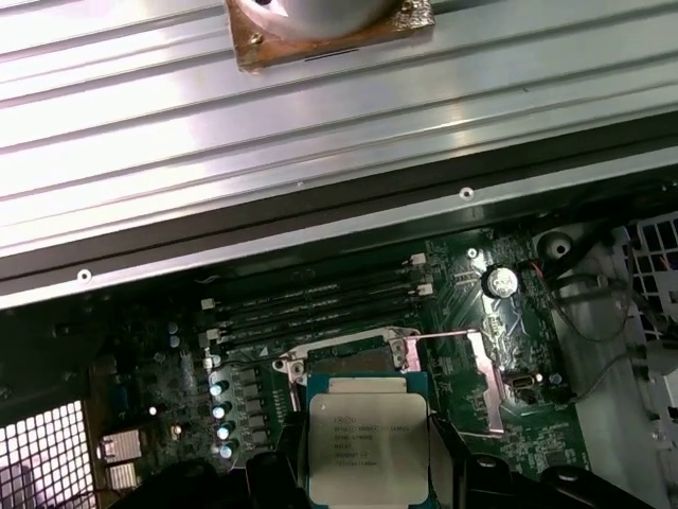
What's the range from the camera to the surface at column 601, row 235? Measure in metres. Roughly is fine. 0.31 m.
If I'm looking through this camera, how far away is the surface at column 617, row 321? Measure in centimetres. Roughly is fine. 30 cm.
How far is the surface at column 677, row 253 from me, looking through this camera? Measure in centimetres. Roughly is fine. 25 cm.
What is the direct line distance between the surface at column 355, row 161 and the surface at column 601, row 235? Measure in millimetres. 190 mm.
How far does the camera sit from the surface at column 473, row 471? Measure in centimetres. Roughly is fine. 10 cm.
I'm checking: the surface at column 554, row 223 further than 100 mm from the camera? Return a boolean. True
